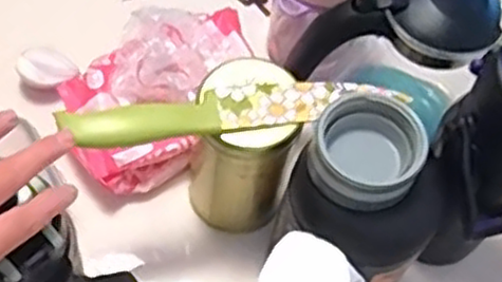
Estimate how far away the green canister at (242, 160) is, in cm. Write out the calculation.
Opposite edges: (252, 57), (236, 234)
True size ≈ 14.8 cm
Size in pixels = sqrt((252 - 236)^2 + (234 - 57)^2) = 178 px
Focal length ≈ 760 px
Depth = focal length * true size / size in pixels = 760 * 14.8 / 178 = 63.2 cm
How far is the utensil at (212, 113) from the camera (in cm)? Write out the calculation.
Opposite edges: (67, 133), (391, 90)
True size ≈ 23.8 cm
Size in pixels = sqrt((391 - 67)^2 + (133 - 90)^2) = 327 px
Depth = focal length * true size / size in pixels = 760 * 23.8 / 327 = 55.3 cm
